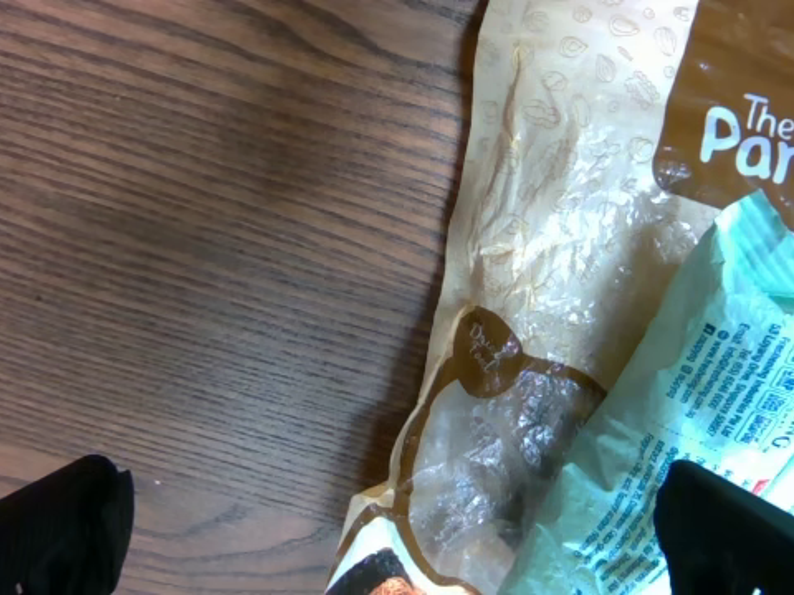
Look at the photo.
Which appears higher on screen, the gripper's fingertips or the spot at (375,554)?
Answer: the gripper's fingertips
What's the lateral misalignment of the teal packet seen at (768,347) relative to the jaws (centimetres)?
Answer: right: 6.6
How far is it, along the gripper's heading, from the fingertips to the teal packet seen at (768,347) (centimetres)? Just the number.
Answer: 0.6
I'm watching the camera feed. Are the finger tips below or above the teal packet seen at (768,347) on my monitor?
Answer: below
